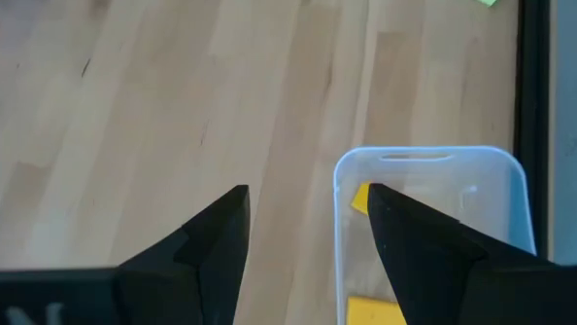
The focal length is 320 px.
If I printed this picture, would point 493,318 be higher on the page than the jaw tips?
No.
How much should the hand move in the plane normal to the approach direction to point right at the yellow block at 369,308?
The gripper should go 6.7 cm right and 17.0 cm down.
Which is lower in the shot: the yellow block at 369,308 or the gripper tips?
The yellow block at 369,308 is lower in the shot.
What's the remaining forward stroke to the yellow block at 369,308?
Around 11.3 cm forward.
